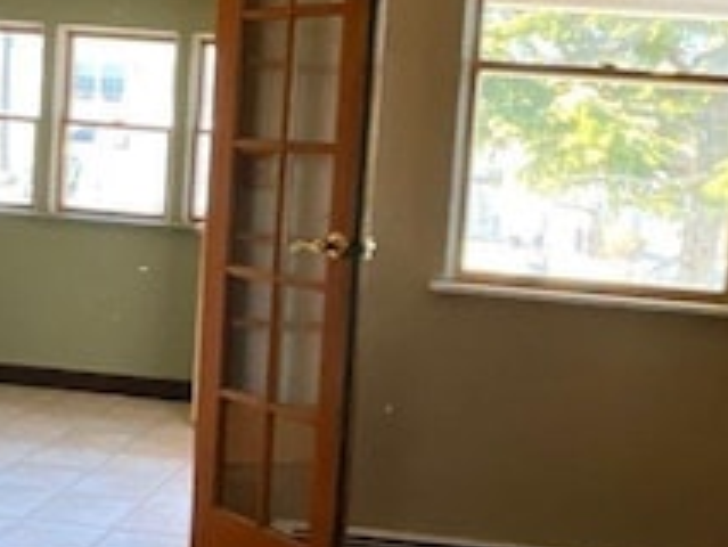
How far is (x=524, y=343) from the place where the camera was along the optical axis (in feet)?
10.3

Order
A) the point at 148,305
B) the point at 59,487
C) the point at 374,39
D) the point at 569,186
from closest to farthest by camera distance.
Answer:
the point at 374,39 < the point at 569,186 < the point at 59,487 < the point at 148,305

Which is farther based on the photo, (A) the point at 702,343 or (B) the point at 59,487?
(B) the point at 59,487

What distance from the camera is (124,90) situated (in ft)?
19.4

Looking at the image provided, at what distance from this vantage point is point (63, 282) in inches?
234

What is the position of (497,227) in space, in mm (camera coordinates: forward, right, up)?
(3173, 378, 135)

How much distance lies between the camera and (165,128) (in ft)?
19.3

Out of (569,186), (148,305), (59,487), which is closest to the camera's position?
(569,186)

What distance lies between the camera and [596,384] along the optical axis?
3.13 meters

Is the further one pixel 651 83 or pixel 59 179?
pixel 59 179

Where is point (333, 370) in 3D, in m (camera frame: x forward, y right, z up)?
(2.78, -0.08, -0.24)

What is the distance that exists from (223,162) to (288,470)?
874 millimetres

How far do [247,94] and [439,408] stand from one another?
3.42ft

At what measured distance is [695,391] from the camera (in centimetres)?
311

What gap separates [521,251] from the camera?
3175 millimetres

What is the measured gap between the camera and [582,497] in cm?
318

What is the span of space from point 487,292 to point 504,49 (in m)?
0.68

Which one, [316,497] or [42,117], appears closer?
[316,497]

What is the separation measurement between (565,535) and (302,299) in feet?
3.34

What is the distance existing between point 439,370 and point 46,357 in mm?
3409

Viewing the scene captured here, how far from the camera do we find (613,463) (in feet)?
10.4

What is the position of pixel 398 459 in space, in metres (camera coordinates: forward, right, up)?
(3.22, 0.10, -0.53)

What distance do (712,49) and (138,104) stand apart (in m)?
3.59
